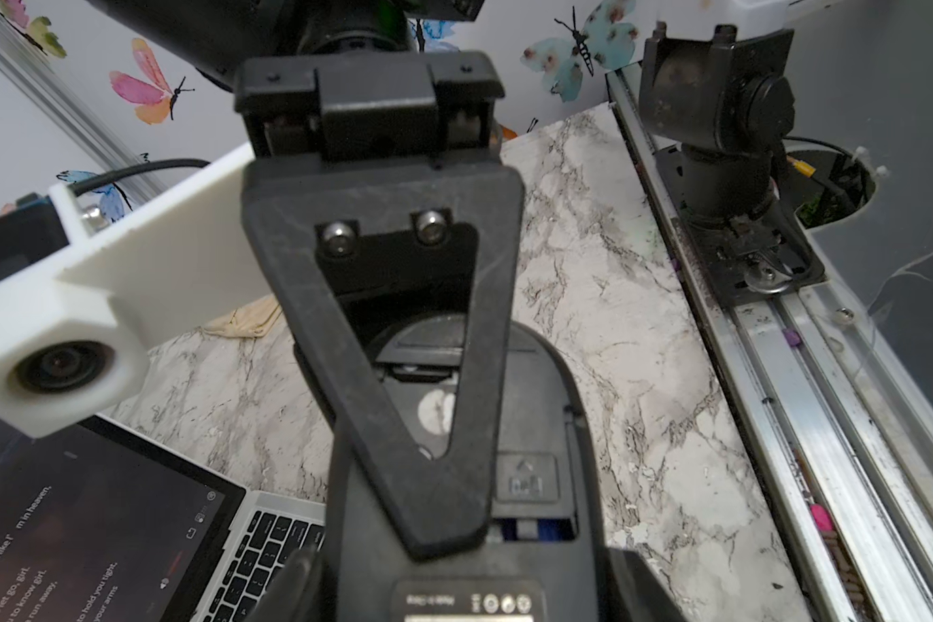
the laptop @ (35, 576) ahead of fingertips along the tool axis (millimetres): 132
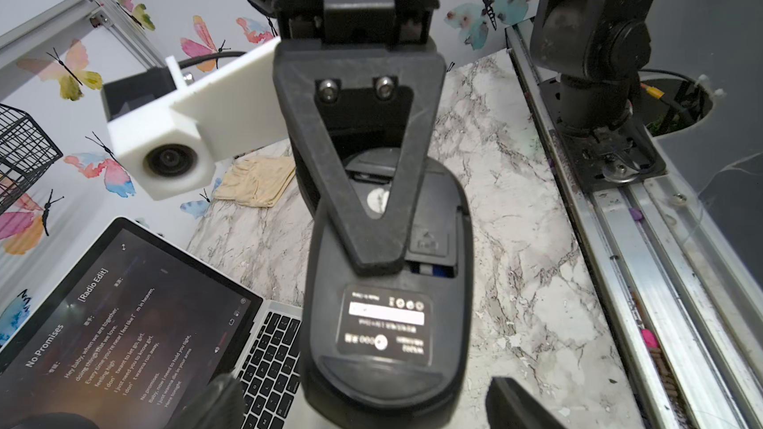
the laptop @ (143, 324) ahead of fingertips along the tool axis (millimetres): 189
